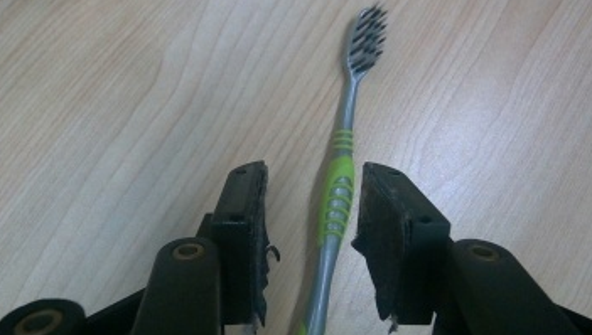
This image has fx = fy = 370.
A string stretched from the point at x=459, y=204 to the handle at x=339, y=192 would measure 5.7 centimetres.
Between the handle at x=339, y=192 and the point at x=194, y=251, the one that comes first in depth is the point at x=194, y=251.
The camera sees the point at x=22, y=78 at a depth of 15.8 centimetres.
